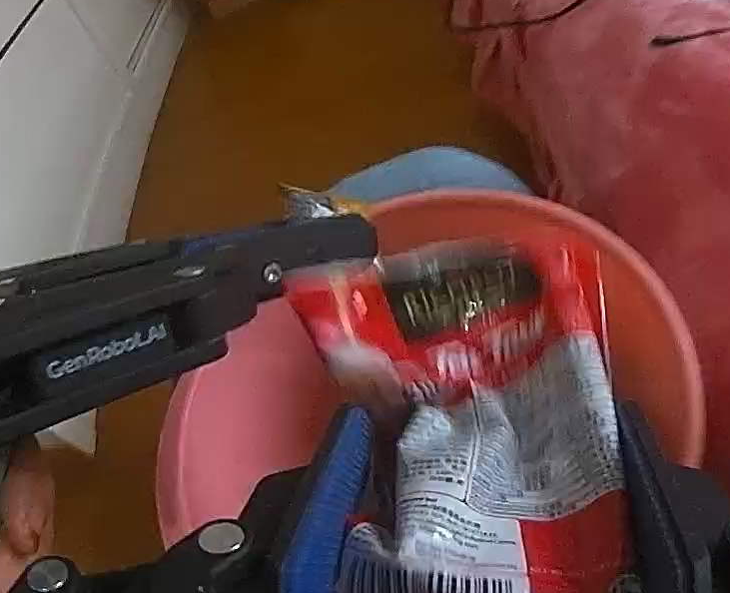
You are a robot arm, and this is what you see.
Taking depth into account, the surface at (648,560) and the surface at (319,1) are 1721 mm apart.
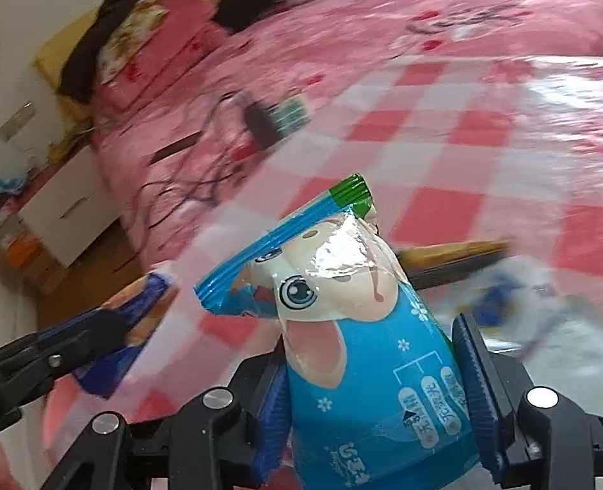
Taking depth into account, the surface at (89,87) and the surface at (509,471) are 1909 mm apart.
